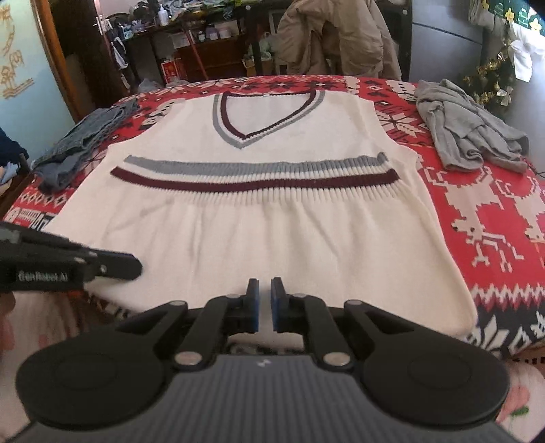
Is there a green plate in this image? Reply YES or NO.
NO
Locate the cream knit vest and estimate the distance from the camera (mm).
<273, 232>, 200 mm
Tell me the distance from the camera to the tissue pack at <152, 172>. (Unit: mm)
I can't find the tissue pack in this picture.
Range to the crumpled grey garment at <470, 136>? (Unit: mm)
About 250 mm
